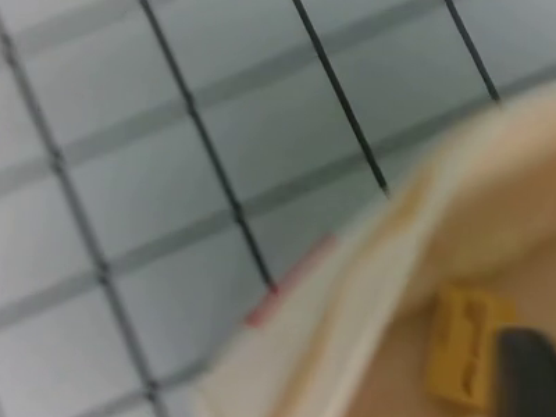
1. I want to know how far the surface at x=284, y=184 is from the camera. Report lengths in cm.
29.8 centimeters
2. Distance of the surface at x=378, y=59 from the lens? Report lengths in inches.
12.0 inches
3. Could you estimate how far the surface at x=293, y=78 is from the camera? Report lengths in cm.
30.4 centimeters
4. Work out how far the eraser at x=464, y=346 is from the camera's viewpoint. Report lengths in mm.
277 millimeters
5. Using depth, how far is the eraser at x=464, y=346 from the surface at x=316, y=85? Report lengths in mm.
106 millimeters
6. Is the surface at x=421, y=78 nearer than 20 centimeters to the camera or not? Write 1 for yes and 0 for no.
0
